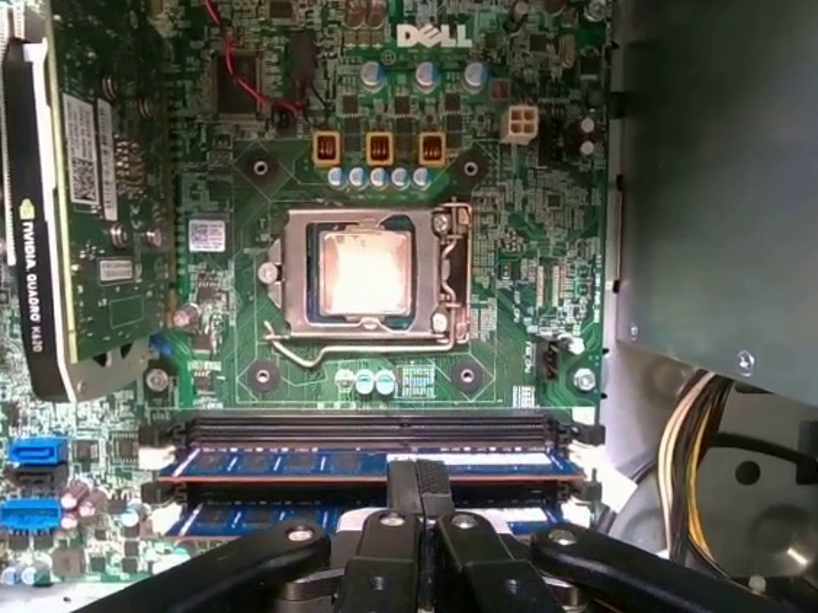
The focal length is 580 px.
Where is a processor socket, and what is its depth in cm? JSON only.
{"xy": [365, 272], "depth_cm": 20.4}
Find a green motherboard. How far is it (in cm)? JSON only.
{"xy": [526, 241], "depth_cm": 20.9}
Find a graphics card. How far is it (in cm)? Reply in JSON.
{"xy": [63, 170], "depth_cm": 13.4}
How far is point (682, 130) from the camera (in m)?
0.18
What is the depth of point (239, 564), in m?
0.10
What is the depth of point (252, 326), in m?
0.21
